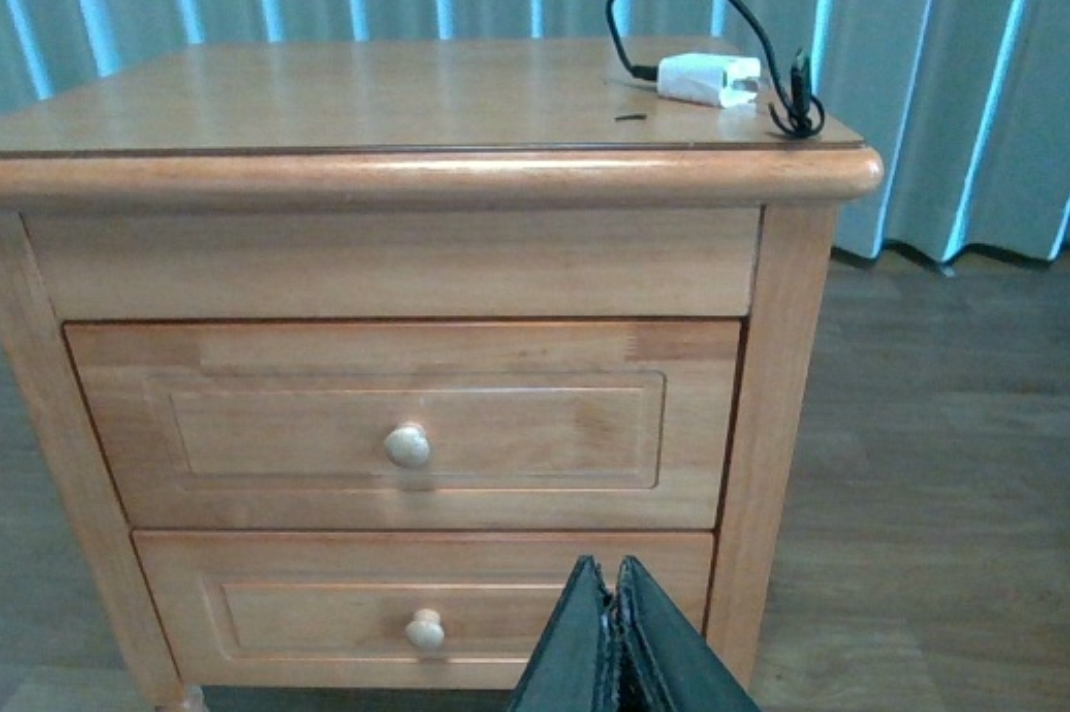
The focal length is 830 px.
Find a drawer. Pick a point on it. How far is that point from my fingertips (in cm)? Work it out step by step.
Where the fingertips would meet: pixel (584, 576), depth ≈ 10.0 cm
Drawer: pixel (232, 424), depth ≈ 48.4 cm
Forward = object depth − fingertip depth = 48.4 − 10.0 = 38.4 cm
Right of the fingertips ≈ -17.7 cm
Down from the fingertips ≈ -0.3 cm
Distance = √(forward² + right² + down²) = √(38.4² + (-17.7)² + (-0.3)²) = 42.3 cm
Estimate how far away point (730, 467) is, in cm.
48.6
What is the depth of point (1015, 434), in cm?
104.0
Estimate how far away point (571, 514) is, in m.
0.512
